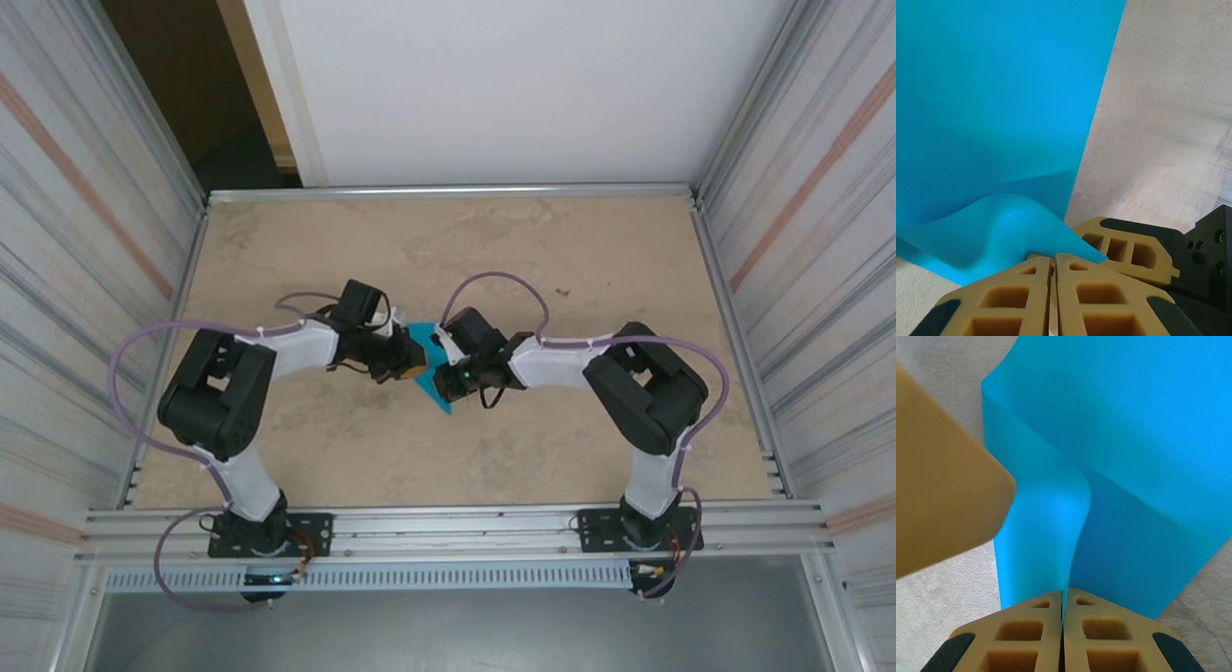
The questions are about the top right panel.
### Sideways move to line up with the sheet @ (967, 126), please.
left by 2.7 centimetres

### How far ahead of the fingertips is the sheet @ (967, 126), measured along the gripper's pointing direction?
1.4 centimetres

